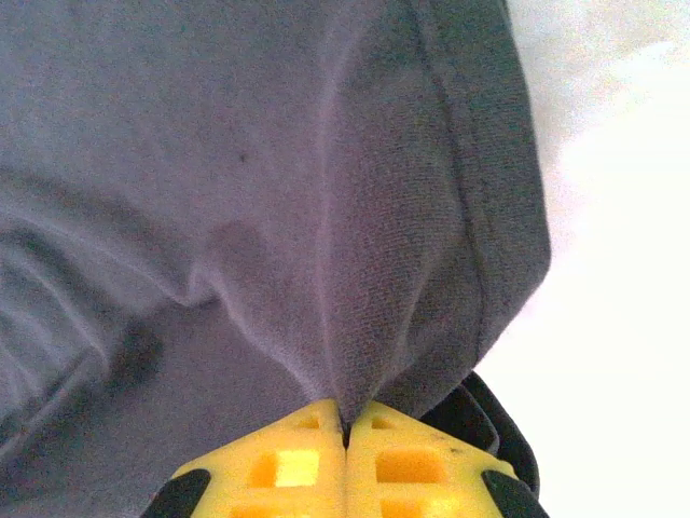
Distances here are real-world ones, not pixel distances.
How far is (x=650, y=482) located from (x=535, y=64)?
0.477 ft

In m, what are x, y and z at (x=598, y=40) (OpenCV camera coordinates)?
(0.070, -0.062, 0.116)

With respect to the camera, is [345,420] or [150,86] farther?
[150,86]

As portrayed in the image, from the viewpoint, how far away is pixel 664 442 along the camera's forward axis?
0.460 feet

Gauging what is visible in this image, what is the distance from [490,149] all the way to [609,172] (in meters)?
0.04

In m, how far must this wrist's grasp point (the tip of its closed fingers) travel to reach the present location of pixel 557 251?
0.09

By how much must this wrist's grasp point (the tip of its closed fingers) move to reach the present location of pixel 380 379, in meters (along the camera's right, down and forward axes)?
(0.007, -0.010, 0.000)

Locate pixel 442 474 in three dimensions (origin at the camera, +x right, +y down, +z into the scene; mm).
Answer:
(15, 33, 66)

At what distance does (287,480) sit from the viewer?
0.235 feet

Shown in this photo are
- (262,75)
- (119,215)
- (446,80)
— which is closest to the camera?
(446,80)

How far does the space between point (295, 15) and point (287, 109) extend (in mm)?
29

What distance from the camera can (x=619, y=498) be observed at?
0.15 meters

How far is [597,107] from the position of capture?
120 millimetres

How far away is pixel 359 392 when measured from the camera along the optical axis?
0.295ft

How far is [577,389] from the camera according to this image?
0.14 m

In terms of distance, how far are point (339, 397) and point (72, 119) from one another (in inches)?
6.71

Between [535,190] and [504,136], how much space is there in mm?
18

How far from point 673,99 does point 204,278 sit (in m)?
0.17

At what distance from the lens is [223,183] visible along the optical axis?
0.16m

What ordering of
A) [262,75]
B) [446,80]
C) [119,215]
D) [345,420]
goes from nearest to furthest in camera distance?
[345,420]
[446,80]
[262,75]
[119,215]

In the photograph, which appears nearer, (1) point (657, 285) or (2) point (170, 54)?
(1) point (657, 285)

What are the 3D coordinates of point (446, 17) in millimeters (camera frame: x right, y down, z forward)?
(28, -68, 116)

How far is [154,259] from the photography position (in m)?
0.18

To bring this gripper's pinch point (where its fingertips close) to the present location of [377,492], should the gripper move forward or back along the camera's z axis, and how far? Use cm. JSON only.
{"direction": "back", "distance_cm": 3.6}

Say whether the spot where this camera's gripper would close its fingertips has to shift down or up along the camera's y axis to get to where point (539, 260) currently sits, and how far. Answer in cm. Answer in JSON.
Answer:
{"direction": "up", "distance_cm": 3.6}

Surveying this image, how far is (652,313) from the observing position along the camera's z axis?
0.427 ft
